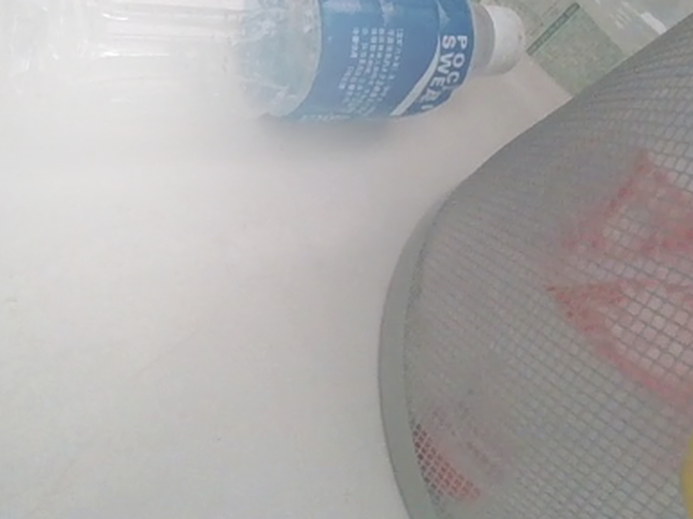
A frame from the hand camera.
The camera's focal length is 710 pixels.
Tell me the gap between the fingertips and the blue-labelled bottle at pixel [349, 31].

163 millimetres.

